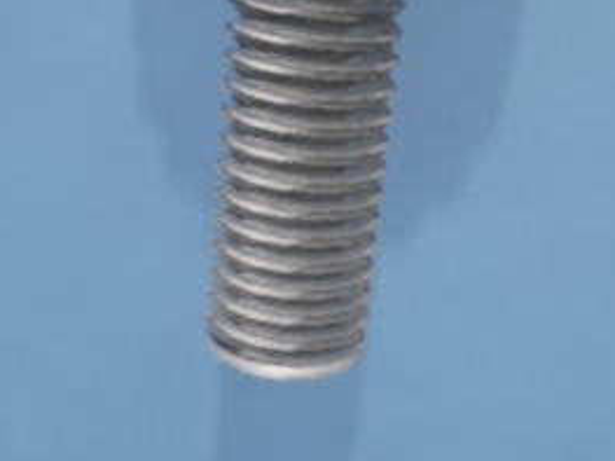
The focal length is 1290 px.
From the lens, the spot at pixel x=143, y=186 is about 18 centimetres away.
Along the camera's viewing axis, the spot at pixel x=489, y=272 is 18 centimetres out.
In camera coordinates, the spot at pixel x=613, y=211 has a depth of 17 centimetres.
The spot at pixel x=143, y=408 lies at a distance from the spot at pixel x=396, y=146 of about 5 centimetres.
